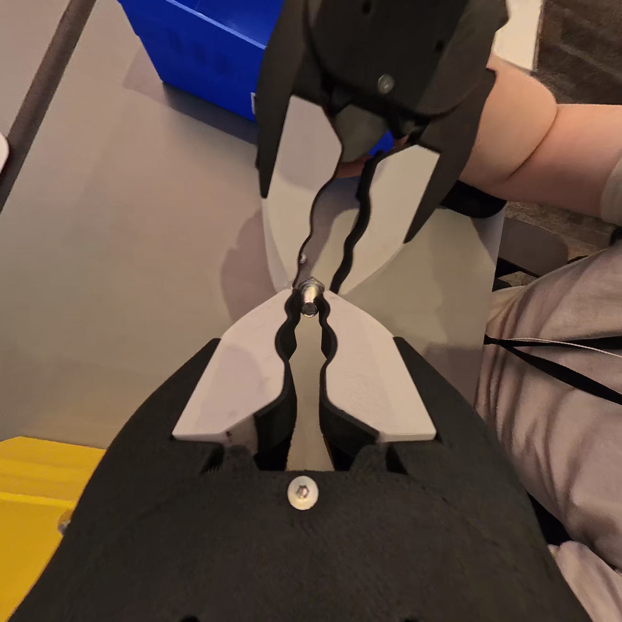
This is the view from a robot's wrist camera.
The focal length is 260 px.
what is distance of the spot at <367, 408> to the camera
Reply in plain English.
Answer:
The depth of the spot at <367, 408> is 7.0cm.
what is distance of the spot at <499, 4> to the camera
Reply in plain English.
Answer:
The depth of the spot at <499, 4> is 9.5cm.
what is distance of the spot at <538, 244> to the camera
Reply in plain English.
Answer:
The depth of the spot at <538, 244> is 51.9cm.
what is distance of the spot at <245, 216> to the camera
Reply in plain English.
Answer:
The depth of the spot at <245, 216> is 31.2cm.
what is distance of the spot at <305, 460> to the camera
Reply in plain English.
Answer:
The depth of the spot at <305, 460> is 29.9cm.
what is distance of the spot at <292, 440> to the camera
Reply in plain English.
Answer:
The depth of the spot at <292, 440> is 29.9cm.
